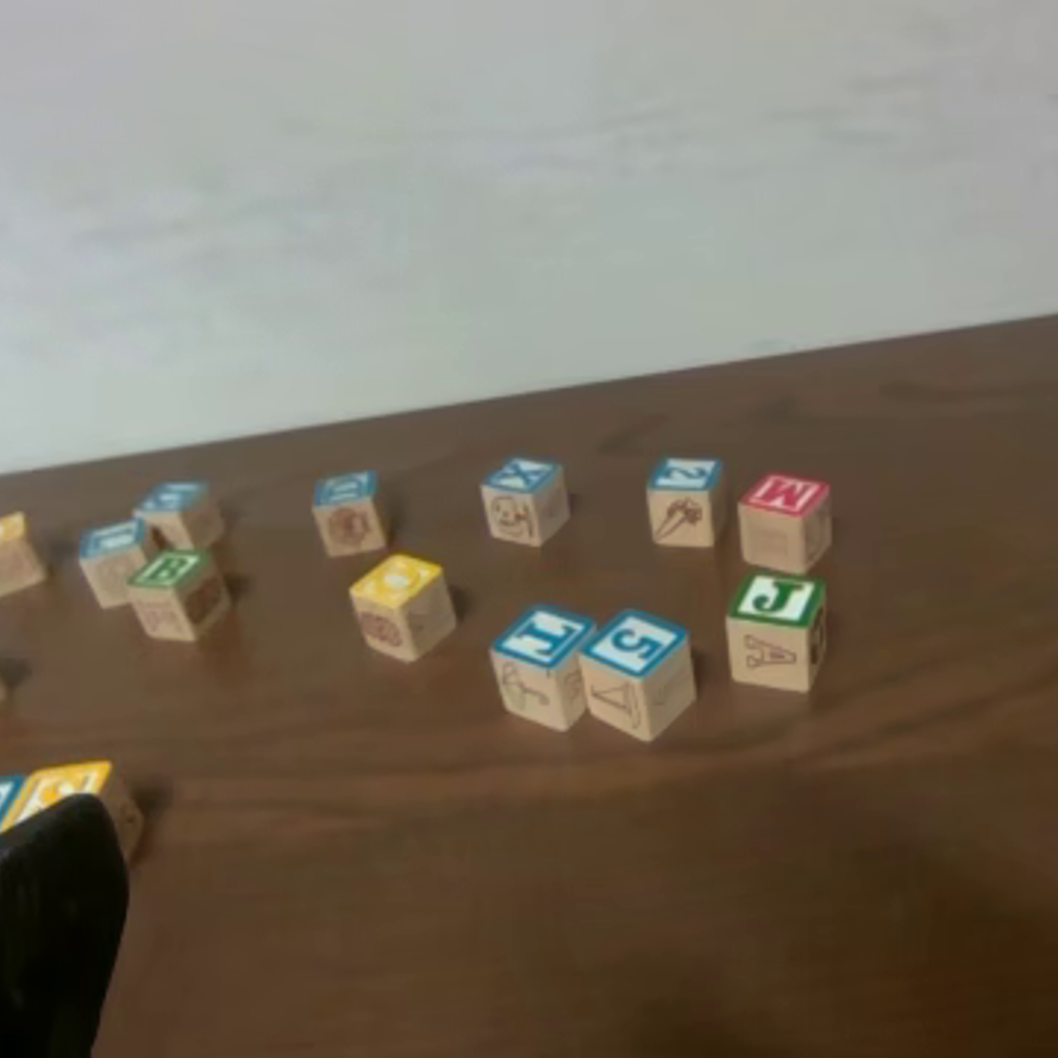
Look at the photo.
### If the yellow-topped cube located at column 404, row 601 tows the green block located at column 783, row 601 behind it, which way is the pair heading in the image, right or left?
left

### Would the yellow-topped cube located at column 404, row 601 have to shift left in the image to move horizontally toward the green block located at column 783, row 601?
no

